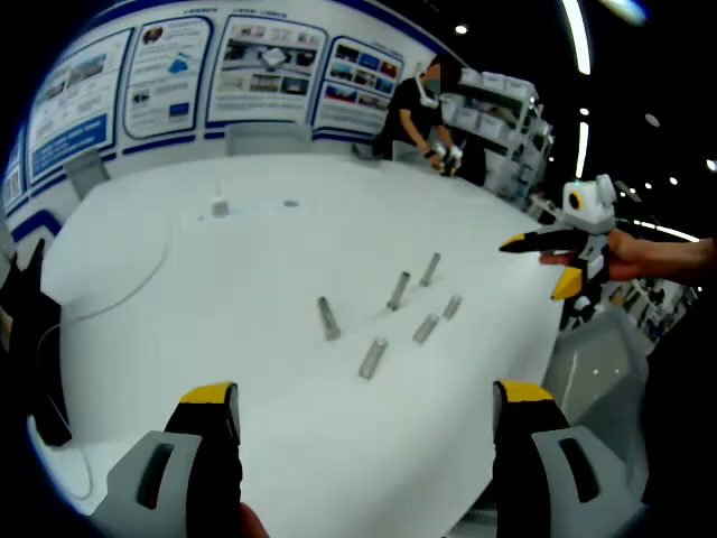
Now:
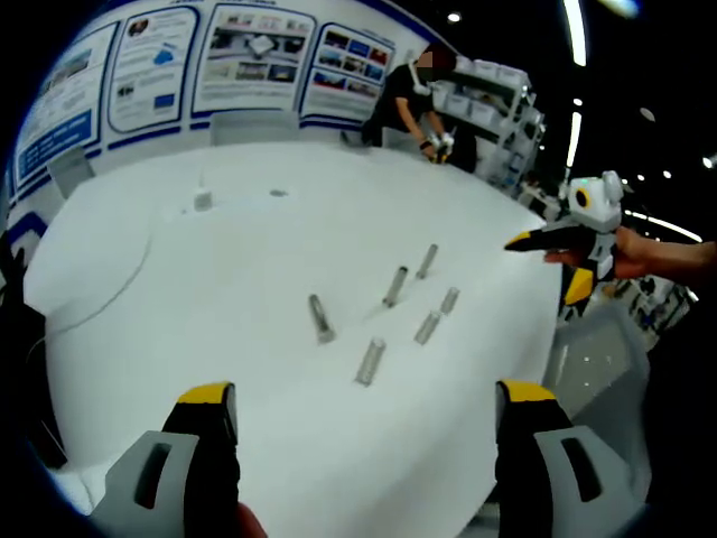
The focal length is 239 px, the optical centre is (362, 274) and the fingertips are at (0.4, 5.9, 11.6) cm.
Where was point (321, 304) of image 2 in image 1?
[329, 305]
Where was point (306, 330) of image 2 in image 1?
[313, 328]
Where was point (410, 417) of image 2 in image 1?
[409, 411]
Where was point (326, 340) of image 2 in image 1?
[332, 337]
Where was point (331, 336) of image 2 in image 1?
[336, 334]
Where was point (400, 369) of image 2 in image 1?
[401, 366]
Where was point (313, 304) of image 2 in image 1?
[321, 305]
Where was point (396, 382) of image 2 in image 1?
[396, 378]
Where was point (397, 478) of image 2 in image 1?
[396, 476]
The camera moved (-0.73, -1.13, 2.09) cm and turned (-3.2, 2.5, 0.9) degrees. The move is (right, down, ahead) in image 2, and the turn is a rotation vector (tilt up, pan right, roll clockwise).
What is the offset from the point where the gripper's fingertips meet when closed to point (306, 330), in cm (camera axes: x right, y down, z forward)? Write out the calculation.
Same point in image 1: (313, 328)
Lens distortion: small
Corrected for the turn = (313, 328) rotated by (3.2, -2.5, -0.9) degrees = (303, 315)
Disparity in y = 315 − 330 = -15 px
Pixels from centre = 315 − 274 = 41 px
Depth = (focal length × move down − pixels from centre × move ahead) / disparity = (239 × (-1.13) − 41 × 2.09) / (-15) = (-270.07 − 85.69) / (-15) = -355.76 / (-15) = 23.7 cm
Right of the camera ≈ -5.8 cm
Down from the camera ≈ 5.7 cm
From the fingertips = (right, down, depth) − fingertips = (-5.8, 5.7, 23.7) − (0.4, 5.9, 11.6) = (-6.2, -0.2, 12.1) cm
Would the fingertips close on that exact spot? no
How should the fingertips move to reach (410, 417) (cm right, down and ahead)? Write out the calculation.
Same point in image 1: (409, 411)
Lens distortion: too large to triangulate
Estimated depth ≈ 19.4 cm
Right of the camera ≈ 4.5 cm
Down from the camera ≈ 13.5 cm
From the fingertips = (right, down, depth) − fingertips = (4.5, 13.5, 19.4) − (0.4, 5.9, 11.6) = (4.1, 7.6, 7.8) cm
Would the fingertips close on that exact spot? no
